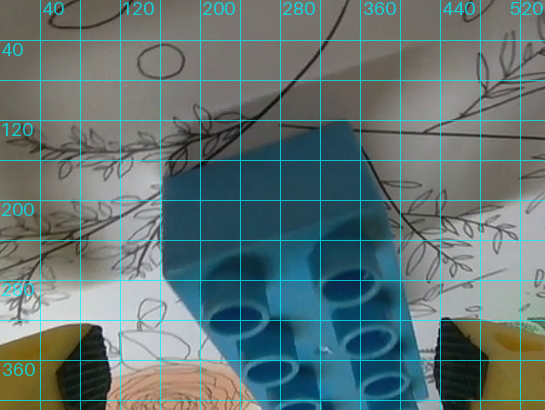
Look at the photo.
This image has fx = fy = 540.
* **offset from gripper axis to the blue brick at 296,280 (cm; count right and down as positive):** (+0.3, -2.0)
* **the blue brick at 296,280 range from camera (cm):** 7.9
